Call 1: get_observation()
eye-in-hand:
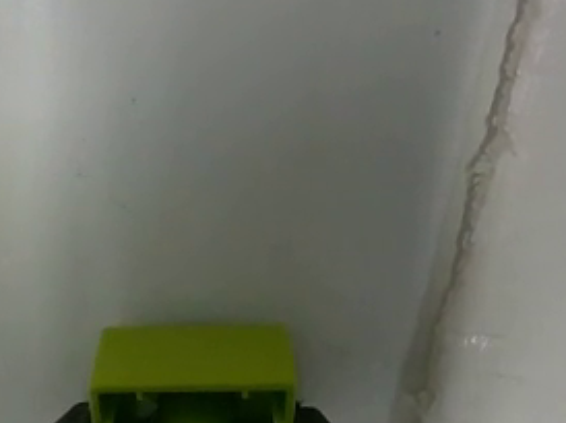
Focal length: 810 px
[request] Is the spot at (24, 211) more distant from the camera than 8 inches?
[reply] No
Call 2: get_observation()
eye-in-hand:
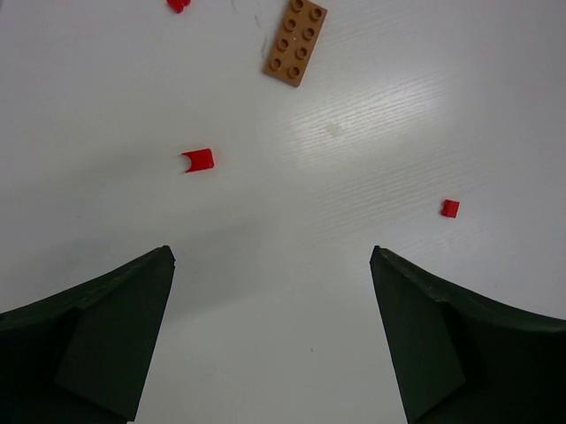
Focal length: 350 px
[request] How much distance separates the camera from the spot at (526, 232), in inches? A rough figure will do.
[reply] Approx. 14 inches
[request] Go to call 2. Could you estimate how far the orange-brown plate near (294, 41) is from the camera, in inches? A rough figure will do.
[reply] Approx. 11 inches
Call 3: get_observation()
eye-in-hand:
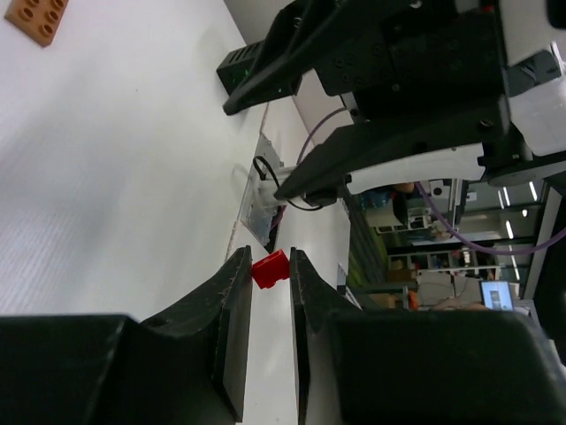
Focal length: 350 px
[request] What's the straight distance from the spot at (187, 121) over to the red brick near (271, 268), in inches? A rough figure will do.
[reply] Approx. 15 inches
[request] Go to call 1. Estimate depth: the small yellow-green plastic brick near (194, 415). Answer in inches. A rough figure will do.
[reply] Approx. 5 inches
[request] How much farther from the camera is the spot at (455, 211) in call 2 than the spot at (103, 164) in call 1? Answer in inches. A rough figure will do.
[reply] 8 inches
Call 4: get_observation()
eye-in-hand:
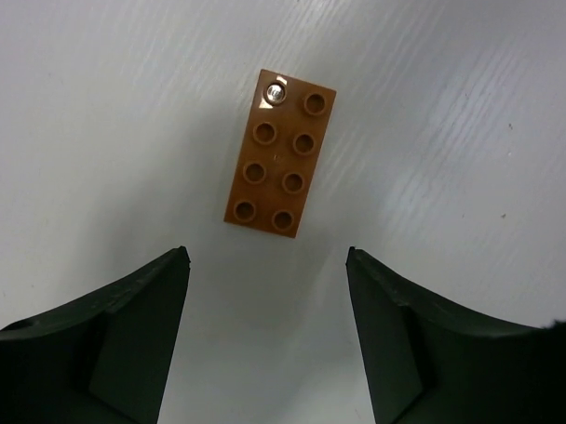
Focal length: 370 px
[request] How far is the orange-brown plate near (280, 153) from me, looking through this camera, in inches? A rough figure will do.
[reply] Approx. 6 inches
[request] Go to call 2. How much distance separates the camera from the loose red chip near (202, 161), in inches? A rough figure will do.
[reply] Approx. 11 inches
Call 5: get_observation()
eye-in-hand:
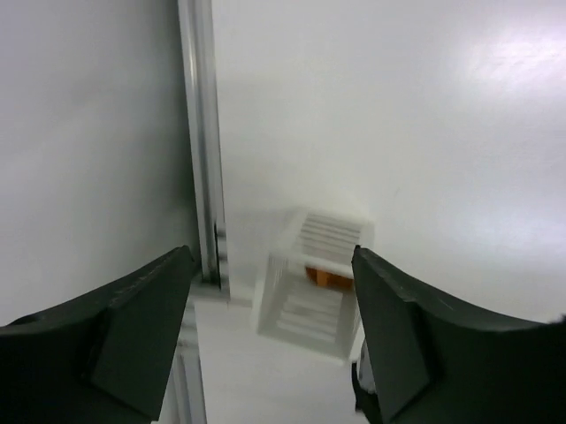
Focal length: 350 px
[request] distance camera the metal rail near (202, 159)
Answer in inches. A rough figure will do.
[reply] Approx. 15 inches
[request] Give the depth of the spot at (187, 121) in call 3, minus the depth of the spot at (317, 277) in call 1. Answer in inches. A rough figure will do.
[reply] 13 inches
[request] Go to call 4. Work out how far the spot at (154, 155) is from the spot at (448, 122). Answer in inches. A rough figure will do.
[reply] Approx. 5 inches
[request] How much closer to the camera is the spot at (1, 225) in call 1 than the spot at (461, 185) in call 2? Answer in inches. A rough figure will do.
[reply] 8 inches
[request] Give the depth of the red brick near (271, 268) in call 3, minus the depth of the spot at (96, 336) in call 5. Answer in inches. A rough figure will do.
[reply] 3 inches
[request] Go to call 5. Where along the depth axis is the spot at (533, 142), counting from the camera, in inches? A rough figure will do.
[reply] Approx. 11 inches
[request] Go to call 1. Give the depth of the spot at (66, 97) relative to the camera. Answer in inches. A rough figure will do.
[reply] Approx. 5 inches
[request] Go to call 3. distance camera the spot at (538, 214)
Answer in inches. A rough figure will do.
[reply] Approx. 180 inches
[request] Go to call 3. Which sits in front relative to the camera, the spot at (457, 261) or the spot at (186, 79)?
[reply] The spot at (186, 79)
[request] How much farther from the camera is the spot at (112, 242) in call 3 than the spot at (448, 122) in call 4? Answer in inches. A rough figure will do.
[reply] 7 inches
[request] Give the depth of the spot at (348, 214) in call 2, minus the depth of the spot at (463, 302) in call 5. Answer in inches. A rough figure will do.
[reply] 9 inches
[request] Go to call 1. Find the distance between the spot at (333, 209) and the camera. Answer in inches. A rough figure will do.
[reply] Approx. 5 inches
